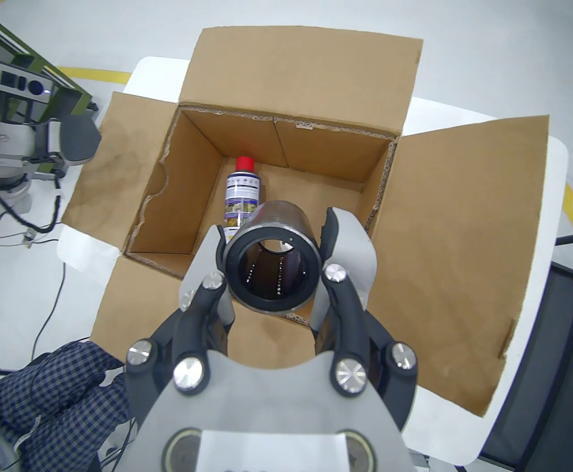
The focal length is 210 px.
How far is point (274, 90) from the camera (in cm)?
26.9
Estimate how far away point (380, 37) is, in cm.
24.0
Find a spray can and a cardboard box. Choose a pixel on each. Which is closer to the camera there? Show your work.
Spray can: pixel (243, 184), depth ≈ 36.4 cm
Cardboard box: pixel (448, 205), depth ≈ 17.8 cm
Compare the depths: 17.8 < 36.4
Answer: cardboard box
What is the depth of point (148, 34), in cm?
147.8
